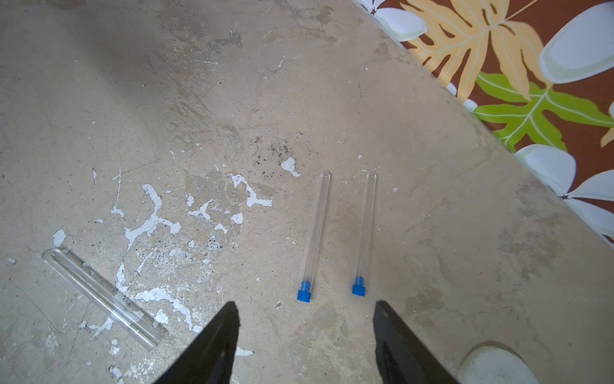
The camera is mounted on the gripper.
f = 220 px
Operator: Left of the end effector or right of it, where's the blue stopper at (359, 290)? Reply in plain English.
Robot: right
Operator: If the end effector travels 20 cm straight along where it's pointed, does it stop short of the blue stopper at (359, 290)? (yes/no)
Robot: no
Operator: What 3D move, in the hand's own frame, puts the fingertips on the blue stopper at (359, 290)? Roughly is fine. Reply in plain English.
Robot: Move the gripper 6 cm right, 13 cm down and 13 cm forward.
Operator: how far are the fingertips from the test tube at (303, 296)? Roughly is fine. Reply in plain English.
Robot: Something like 17 cm.
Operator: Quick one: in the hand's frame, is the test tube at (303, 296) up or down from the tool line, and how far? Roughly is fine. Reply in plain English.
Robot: The up/down move of the end effector in its own frame that lines it up with the test tube at (303, 296) is 13 cm down.
